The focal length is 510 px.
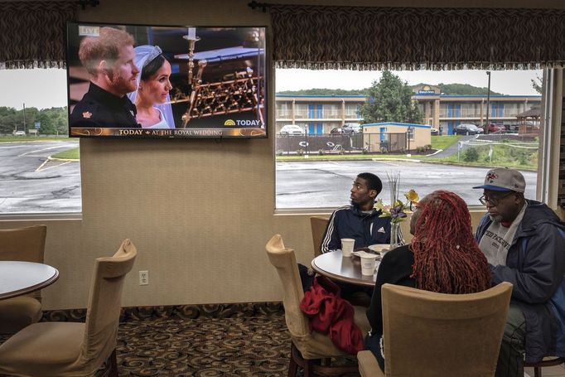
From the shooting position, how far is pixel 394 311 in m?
1.89

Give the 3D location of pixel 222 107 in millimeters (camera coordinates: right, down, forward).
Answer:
(-484, -655, 4125)

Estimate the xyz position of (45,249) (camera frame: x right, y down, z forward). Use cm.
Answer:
(-193, 50, 418)

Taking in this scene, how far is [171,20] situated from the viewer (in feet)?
13.5

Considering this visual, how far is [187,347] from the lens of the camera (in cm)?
370

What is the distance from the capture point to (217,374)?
10.7 feet

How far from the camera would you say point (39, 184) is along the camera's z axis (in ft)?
14.3

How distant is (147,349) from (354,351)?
175cm

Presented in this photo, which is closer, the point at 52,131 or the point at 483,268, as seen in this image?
the point at 483,268

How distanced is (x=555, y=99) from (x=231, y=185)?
2968mm

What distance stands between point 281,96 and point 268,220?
3.52 ft

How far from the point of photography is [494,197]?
261 cm

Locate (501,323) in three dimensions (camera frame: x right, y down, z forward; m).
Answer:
(0.84, 0.51, 1.95)

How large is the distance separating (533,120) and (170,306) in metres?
3.65

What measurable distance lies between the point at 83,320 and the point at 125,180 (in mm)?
1210

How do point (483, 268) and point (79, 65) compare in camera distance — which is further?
point (79, 65)

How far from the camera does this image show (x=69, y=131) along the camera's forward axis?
402cm

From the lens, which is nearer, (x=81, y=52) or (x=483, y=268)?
(x=483, y=268)

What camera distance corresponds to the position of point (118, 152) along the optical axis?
4.16m

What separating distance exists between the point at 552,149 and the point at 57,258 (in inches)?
173

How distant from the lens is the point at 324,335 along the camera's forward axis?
8.69 ft
